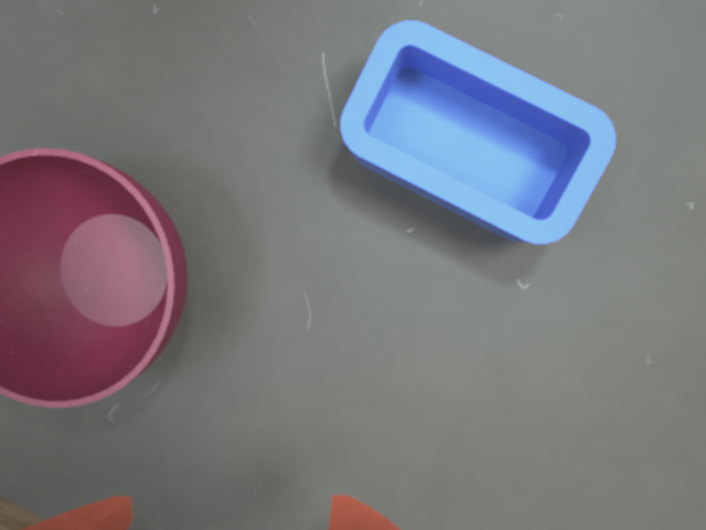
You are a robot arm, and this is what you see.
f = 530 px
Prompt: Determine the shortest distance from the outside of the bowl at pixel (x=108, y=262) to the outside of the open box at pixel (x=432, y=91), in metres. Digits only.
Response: 0.065

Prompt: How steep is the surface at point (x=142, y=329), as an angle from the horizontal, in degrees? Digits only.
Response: 48

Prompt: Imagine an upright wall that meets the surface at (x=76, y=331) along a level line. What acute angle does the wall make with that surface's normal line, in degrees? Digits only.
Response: 48

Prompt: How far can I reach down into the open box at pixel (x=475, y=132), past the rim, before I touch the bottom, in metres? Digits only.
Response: 0.024

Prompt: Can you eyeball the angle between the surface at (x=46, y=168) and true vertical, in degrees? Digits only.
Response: 14

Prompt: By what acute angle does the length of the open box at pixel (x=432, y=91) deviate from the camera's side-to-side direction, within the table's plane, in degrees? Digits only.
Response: 27

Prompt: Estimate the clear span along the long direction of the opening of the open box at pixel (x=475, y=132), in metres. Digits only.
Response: 0.068

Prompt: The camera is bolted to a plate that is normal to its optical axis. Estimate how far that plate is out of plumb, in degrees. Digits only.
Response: 84

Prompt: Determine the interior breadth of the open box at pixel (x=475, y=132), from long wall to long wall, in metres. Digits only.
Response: 0.032

